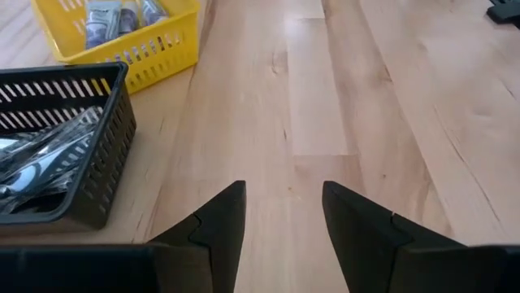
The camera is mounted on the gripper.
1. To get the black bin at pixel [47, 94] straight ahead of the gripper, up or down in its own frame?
up
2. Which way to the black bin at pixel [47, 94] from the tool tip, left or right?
left
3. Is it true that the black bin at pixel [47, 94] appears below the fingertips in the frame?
no
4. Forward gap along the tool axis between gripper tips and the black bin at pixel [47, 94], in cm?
9 centimeters
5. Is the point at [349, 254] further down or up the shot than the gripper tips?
down
